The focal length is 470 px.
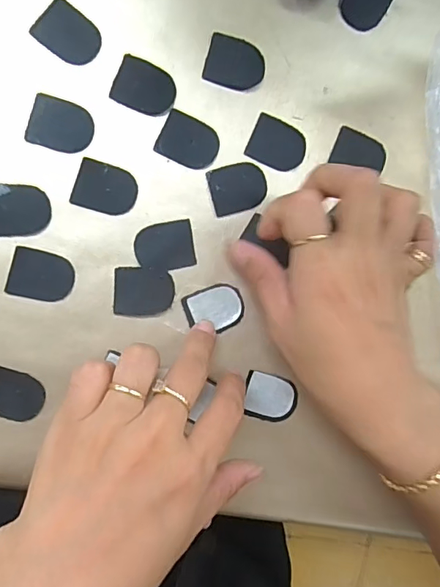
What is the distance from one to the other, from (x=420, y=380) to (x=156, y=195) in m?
0.177

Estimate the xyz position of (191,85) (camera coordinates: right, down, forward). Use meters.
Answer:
(-0.017, -0.120, 0.268)

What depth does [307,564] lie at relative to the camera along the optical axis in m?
1.145

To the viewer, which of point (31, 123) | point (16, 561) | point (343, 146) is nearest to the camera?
point (16, 561)

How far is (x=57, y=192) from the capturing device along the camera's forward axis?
260 mm

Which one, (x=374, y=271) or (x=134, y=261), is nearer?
(x=374, y=271)

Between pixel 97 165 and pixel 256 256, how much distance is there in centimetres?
10.3

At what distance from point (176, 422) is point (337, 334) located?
0.088 meters

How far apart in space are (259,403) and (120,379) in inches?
4.12

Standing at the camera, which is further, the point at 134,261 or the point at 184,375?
the point at 134,261

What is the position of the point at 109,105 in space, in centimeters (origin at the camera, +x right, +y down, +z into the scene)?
(-6.2, -10.6, 26.2)

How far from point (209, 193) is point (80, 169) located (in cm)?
7.4

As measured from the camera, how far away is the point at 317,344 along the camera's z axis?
236mm

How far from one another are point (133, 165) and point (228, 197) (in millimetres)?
57

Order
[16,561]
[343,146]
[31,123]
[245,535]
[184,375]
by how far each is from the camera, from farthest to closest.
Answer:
[245,535]
[343,146]
[31,123]
[184,375]
[16,561]

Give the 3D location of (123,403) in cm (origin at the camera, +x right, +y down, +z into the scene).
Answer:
(-4.3, 4.9, 20.9)

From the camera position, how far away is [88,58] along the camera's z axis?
0.259 m

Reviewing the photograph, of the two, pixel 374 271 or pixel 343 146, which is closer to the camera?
pixel 374 271

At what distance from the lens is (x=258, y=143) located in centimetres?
27.7

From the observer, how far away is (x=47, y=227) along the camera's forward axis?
260 mm

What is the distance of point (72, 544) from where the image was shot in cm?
18.4

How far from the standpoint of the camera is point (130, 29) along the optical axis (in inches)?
10.27

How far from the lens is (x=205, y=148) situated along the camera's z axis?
0.891ft
